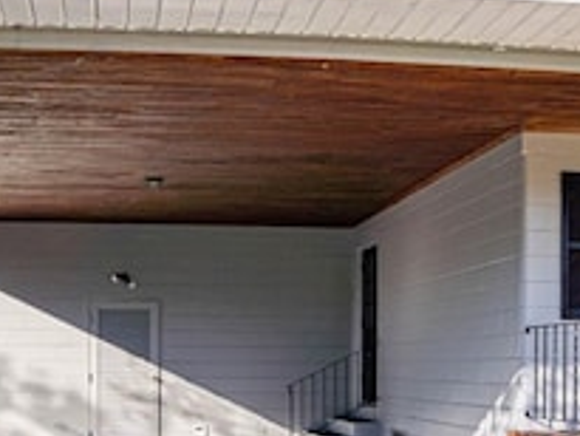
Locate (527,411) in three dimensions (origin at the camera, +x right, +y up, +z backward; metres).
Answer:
(1.66, -1.37, -6.93)

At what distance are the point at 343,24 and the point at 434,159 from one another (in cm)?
375

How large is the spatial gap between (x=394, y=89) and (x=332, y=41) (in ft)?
3.72

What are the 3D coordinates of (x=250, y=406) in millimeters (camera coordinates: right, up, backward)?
(-504, -2335, -11935)

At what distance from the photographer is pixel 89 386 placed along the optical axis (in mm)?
11568

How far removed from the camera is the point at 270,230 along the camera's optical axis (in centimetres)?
1209

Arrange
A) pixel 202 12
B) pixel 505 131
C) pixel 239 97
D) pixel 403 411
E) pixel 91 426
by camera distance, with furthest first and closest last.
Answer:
1. pixel 91 426
2. pixel 403 411
3. pixel 505 131
4. pixel 239 97
5. pixel 202 12

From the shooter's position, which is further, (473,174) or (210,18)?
(473,174)

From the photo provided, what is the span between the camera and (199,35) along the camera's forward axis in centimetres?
463

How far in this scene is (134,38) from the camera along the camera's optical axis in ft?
15.0

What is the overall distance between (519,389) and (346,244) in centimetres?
544

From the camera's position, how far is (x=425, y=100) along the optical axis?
6.15m

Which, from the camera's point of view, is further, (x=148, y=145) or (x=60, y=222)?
(x=60, y=222)

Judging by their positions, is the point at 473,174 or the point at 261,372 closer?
the point at 473,174

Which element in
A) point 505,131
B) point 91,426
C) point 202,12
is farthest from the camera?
point 91,426

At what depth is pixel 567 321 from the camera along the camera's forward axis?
6.98 m

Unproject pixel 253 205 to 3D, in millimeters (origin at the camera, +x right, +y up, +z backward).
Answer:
(-414, 130, -10528)

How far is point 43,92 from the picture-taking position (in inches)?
224

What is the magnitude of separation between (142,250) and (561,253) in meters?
6.06

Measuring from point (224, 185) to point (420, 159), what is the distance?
6.77 feet

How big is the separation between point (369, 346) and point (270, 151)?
14.9 ft

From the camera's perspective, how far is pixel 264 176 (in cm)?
886

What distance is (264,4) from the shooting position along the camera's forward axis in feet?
14.1
